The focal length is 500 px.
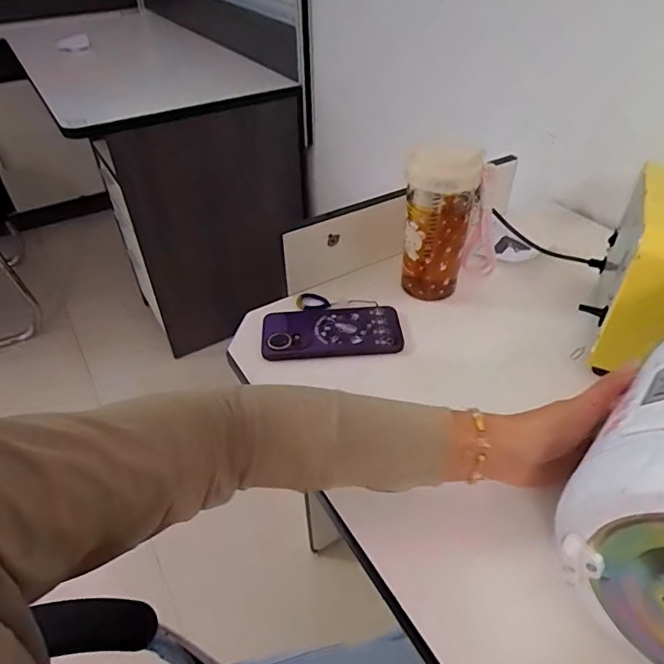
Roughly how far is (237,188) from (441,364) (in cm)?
133.1

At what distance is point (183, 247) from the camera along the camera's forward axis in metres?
1.965

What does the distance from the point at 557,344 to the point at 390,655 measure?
1.278ft

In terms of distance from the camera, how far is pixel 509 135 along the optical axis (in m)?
0.947

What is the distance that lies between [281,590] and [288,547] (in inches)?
3.82

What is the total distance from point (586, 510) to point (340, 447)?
164mm

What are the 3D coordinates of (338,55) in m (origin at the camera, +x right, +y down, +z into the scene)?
(0.017, -0.698, 1.258)

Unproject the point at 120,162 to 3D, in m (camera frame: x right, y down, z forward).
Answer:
(-0.635, -0.506, 1.492)

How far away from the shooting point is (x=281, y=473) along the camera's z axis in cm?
37.4

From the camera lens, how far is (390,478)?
1.261ft

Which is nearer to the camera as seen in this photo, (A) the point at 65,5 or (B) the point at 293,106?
(B) the point at 293,106

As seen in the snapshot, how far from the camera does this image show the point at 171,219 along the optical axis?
183.3 centimetres

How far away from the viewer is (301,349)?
56.8cm

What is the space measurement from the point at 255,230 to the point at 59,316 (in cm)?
76.3

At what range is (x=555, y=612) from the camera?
359 millimetres

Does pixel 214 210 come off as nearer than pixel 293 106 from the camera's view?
No

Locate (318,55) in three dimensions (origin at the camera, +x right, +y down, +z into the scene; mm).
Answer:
(-35, -698, 1258)

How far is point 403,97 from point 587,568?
1.336 meters

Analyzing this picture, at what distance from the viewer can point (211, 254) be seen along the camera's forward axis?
78.74 inches

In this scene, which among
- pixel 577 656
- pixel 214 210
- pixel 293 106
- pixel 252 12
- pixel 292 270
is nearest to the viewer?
pixel 577 656

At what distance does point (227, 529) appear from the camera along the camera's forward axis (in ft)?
4.049

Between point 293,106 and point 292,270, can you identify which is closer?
point 292,270

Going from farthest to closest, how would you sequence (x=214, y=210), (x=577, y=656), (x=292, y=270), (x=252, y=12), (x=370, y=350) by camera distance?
1. (x=214, y=210)
2. (x=252, y=12)
3. (x=292, y=270)
4. (x=370, y=350)
5. (x=577, y=656)
